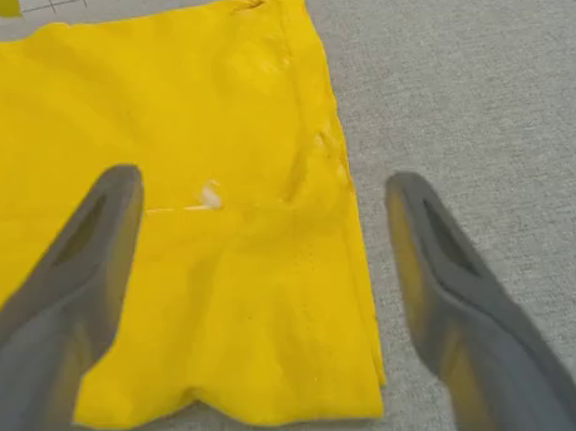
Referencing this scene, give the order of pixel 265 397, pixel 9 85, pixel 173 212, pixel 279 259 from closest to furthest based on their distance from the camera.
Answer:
pixel 265 397 → pixel 279 259 → pixel 173 212 → pixel 9 85

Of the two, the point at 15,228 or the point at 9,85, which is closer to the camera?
the point at 15,228

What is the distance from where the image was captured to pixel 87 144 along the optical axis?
27.7 centimetres

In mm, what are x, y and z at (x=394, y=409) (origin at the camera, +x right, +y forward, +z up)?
(30, 186, -54)

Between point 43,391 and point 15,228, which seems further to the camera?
point 15,228

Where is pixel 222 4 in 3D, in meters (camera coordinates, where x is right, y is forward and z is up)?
(-0.037, 0.340, 0.121)

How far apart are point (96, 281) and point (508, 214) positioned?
0.598 ft

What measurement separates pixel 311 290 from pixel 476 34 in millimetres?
175

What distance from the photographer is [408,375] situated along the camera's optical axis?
192 mm

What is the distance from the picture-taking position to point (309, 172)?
232mm

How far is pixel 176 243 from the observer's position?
0.229 metres

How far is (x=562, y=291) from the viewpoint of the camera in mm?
214

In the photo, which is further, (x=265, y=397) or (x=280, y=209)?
(x=280, y=209)

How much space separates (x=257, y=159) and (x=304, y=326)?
0.082 meters

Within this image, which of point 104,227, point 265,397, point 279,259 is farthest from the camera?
point 279,259

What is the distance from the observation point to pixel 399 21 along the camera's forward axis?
1.051ft

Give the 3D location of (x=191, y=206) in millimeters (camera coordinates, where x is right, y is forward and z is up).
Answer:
(-38, 241, 4)

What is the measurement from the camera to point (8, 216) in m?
0.251

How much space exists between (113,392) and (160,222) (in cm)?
6.8

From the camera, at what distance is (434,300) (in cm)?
8.7

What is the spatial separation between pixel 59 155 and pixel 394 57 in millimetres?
166

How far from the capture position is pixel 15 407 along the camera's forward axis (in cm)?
6.8

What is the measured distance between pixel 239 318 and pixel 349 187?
0.217ft
